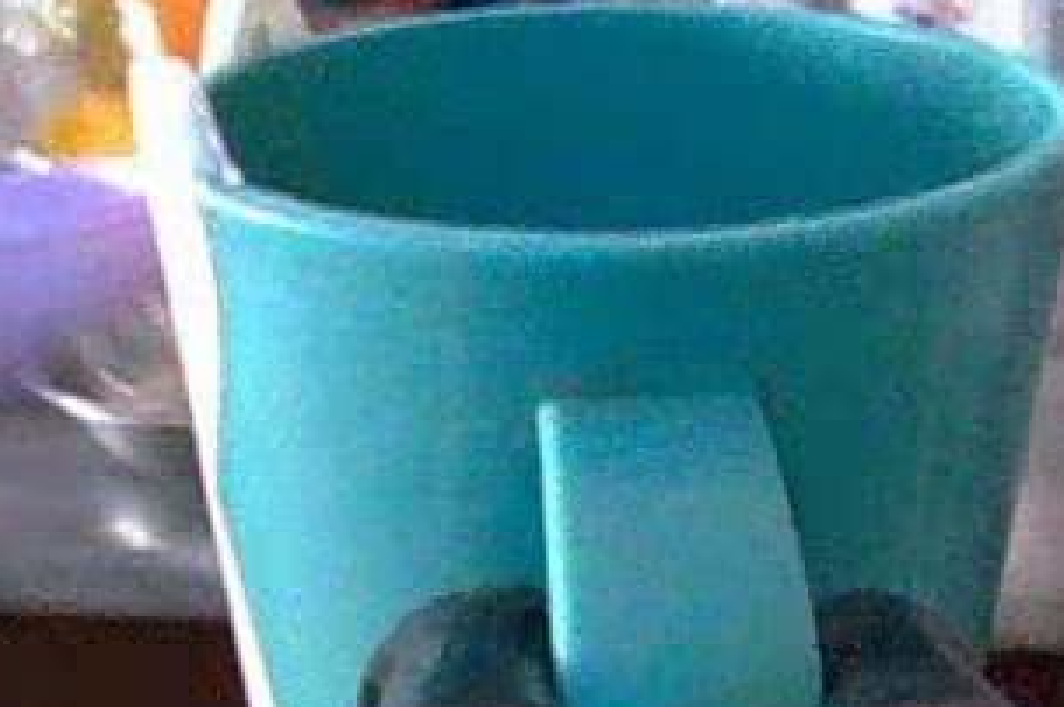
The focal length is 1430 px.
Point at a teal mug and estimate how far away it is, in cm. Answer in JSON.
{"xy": [645, 309], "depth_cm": 8.9}
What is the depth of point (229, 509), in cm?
12.4
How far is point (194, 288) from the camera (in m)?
0.11
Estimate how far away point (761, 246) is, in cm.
8.9
